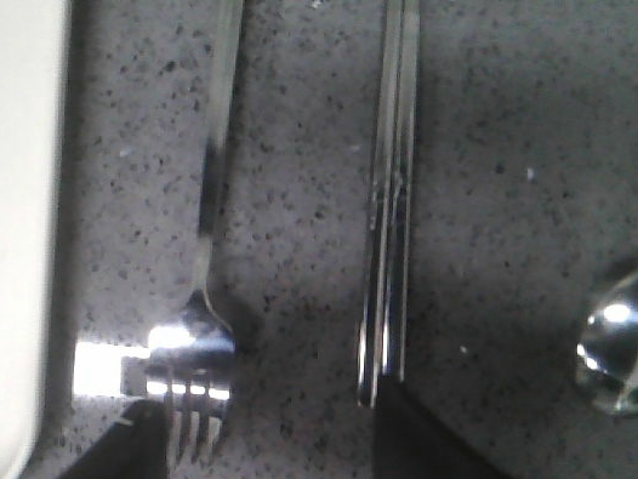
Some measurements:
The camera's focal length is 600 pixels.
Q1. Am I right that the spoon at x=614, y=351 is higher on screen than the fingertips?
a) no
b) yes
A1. b)

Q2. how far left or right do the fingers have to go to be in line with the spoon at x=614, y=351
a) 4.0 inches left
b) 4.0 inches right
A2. b)

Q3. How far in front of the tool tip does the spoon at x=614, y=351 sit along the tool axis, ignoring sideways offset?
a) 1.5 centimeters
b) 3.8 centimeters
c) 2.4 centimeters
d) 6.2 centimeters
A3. d)

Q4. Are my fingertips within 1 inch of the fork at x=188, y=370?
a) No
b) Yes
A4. a)

